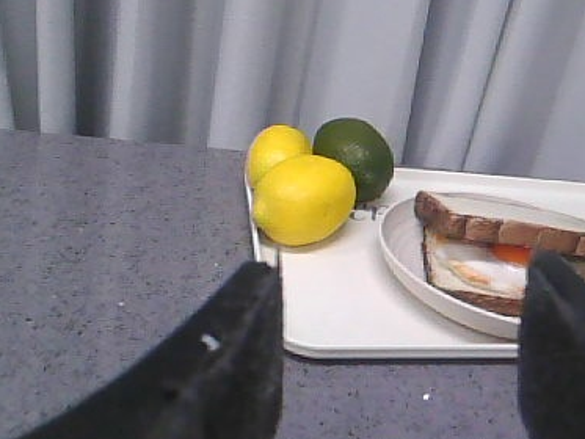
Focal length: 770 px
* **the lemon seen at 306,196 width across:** 8 centimeters
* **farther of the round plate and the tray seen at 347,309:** The round plate
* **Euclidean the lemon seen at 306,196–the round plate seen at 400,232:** 10 centimeters
